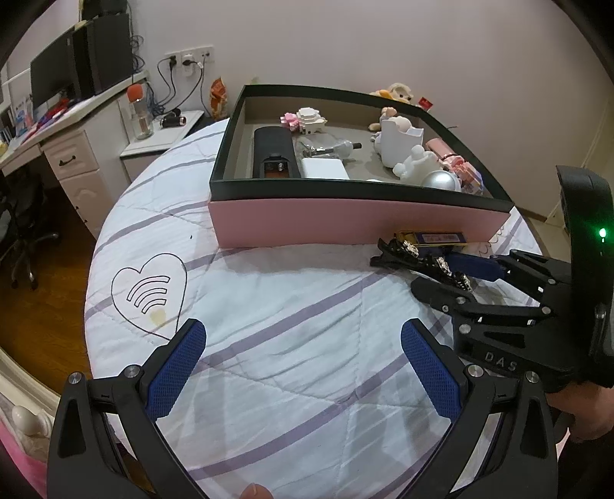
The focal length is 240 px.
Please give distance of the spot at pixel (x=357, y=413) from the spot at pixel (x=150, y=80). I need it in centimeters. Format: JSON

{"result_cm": 139.0}

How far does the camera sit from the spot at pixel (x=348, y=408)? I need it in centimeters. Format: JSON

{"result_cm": 11.1}

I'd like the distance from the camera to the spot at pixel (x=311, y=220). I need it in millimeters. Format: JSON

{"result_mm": 157}

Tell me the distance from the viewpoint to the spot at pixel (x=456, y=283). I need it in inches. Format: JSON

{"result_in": 6.0}

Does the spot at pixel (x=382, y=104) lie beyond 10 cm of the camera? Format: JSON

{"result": true}

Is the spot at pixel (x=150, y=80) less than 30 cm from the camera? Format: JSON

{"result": false}

